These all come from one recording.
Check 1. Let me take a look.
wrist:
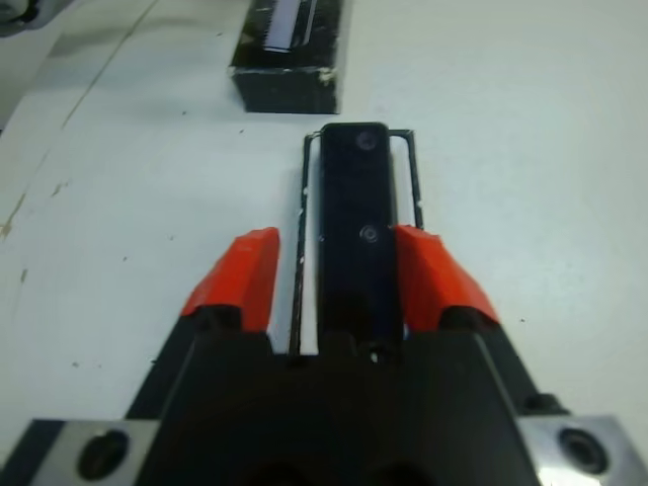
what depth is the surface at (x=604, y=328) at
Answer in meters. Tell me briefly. The depth of the surface at (x=604, y=328) is 0.119 meters.
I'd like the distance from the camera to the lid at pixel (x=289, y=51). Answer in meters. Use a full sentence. The range from the camera to the lid at pixel (x=289, y=51) is 0.147 meters.
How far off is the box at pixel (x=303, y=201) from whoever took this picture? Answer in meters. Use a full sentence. The z-distance from the camera to the box at pixel (x=303, y=201) is 0.122 meters.
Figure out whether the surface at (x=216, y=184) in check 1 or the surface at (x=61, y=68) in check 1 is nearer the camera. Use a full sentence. Between the surface at (x=216, y=184) in check 1 and the surface at (x=61, y=68) in check 1, the nearer to the camera turns out to be the surface at (x=216, y=184) in check 1.
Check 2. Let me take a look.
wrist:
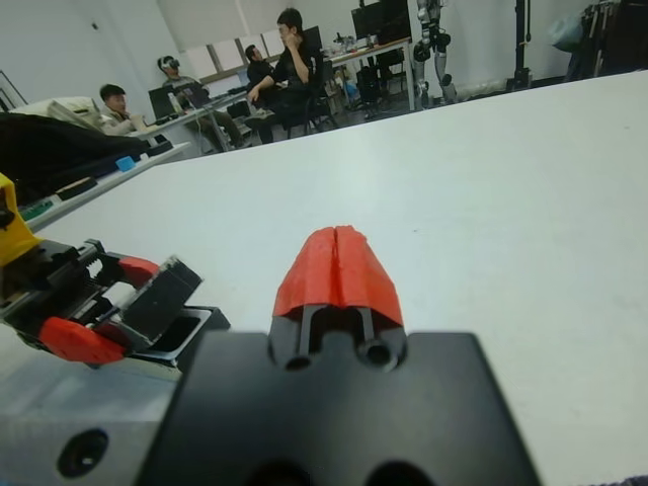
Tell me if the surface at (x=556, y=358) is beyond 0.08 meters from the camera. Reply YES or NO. YES
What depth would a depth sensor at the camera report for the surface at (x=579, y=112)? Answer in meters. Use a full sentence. Measured from the camera, the surface at (x=579, y=112) is 0.312 meters away.
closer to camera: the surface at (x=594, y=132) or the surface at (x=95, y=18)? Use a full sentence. Comparing how far the surface at (x=594, y=132) and the surface at (x=95, y=18) are from the camera, the nearer is the surface at (x=594, y=132).
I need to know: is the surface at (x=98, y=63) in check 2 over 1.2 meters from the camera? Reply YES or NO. YES
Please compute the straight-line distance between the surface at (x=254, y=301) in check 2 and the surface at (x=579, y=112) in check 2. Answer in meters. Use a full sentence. As the crow flies, the surface at (x=254, y=301) in check 2 to the surface at (x=579, y=112) in check 2 is 0.378 meters.
